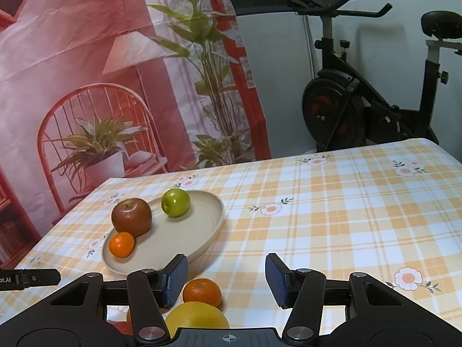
1. Sweeping sideways from the photo's centre, which direction gets you to the red apple @ (131, 217) before you hit the edge, left or right?
Left
2. Which half of a non-mirrored copy of this photo contains the small mandarin @ (122, 244), left or right?
Left
3. If the gripper traveled in a straight line from the camera to each object, which trip would be longer, the yellow orange @ (197, 317) or the green apple @ (175, 202)?
The green apple
4. A rope from the camera is just long enough to reach the green apple @ (175, 202). Would it reach the yellow orange @ (197, 317) too?
Yes
